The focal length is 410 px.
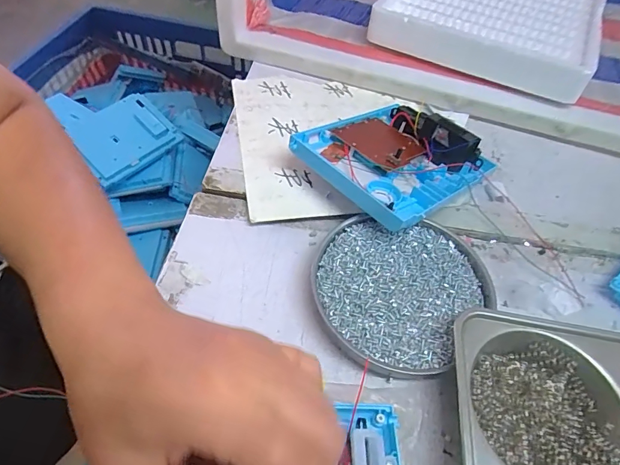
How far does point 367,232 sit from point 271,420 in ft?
0.686

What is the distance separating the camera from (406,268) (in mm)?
335

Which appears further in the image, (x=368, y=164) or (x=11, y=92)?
(x=368, y=164)

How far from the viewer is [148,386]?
0.528 ft

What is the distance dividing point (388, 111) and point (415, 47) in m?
0.101

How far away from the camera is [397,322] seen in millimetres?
308

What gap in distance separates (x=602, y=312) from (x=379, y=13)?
0.390 meters

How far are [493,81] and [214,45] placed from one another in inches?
32.60

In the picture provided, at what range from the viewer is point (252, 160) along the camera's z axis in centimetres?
40.8

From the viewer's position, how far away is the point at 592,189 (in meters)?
0.433

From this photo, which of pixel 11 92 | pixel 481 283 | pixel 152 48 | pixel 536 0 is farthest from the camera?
pixel 152 48

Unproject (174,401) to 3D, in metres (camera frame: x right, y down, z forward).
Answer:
(-0.051, 0.063, 0.156)

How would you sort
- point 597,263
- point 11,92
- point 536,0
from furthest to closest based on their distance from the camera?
point 536,0, point 597,263, point 11,92

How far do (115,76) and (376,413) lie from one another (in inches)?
45.53

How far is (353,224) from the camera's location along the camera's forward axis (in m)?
0.348

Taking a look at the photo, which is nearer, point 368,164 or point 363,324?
point 363,324

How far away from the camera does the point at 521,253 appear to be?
1.218 feet

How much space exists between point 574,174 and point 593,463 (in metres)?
0.297

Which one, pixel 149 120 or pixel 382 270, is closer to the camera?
pixel 382 270

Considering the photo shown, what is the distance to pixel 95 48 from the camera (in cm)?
113.1

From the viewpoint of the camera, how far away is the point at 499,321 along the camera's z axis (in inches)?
11.28

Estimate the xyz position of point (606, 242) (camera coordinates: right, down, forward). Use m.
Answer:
(0.271, 0.010, 0.379)

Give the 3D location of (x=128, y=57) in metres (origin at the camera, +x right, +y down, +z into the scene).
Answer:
(-0.508, -0.489, 1.162)
